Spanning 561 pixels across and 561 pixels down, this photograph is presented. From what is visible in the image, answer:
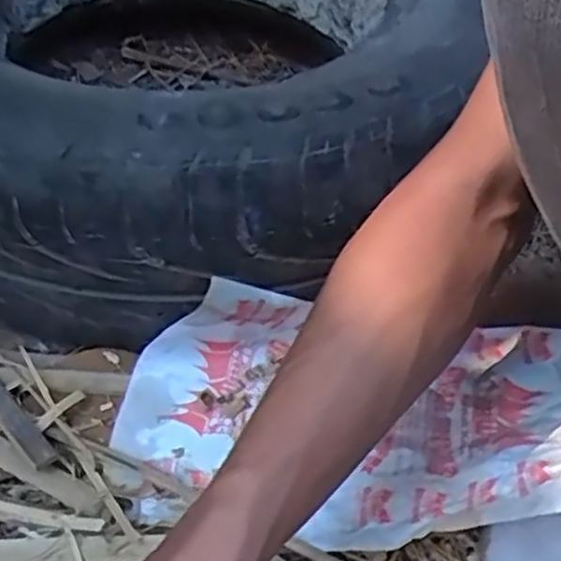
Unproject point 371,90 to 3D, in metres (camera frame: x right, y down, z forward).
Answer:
(0.057, -0.121, 0.480)

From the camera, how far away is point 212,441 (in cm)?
50.4

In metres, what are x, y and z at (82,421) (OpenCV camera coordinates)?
(-0.139, 0.099, 0.514)

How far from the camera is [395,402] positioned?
358 mm

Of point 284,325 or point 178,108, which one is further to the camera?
point 284,325

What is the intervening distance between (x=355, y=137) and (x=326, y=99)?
0.103ft

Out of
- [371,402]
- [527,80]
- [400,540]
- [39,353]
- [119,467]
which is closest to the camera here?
[527,80]

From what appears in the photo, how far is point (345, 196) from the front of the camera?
0.48 meters

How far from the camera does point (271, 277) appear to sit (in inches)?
19.50

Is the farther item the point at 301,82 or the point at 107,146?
the point at 301,82

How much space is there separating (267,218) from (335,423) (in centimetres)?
16.5

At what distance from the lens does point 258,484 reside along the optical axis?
1.026 ft

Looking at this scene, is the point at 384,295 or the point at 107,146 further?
the point at 107,146

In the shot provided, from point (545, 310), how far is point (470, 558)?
8.16 inches

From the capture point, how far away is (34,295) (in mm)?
505

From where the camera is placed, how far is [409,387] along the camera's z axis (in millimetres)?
363

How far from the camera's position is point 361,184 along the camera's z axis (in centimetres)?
47.8

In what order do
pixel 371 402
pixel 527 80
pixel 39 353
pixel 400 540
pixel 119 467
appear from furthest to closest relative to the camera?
pixel 39 353 → pixel 119 467 → pixel 400 540 → pixel 371 402 → pixel 527 80

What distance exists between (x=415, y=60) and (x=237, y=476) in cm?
32.2

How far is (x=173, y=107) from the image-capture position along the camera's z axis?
45.5 cm

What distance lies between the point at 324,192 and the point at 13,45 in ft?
1.49

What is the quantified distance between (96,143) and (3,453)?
21.6cm

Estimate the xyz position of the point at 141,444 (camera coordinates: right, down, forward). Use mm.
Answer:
(-94, 111, 499)
